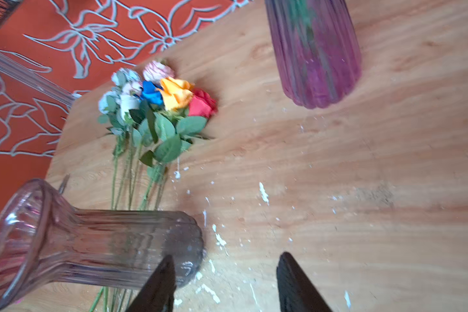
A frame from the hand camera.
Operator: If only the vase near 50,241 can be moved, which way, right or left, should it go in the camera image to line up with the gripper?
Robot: right
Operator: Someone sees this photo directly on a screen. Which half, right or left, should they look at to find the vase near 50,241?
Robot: left
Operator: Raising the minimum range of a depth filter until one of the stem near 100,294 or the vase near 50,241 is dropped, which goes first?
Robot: the vase
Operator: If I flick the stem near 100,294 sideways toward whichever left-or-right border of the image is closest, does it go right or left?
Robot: left
